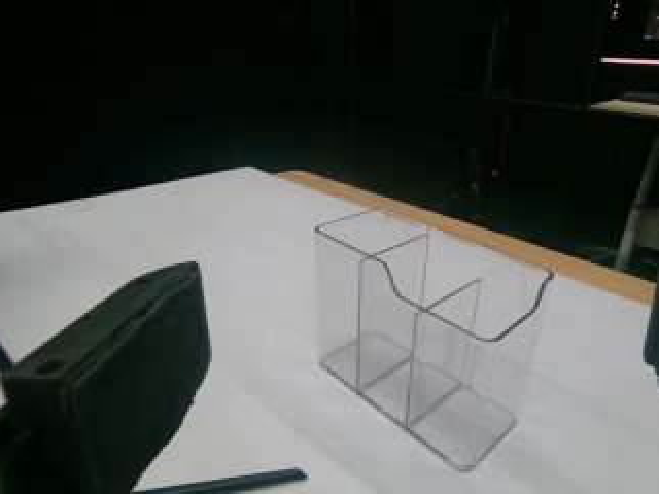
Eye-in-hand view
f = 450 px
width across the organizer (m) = 0.131
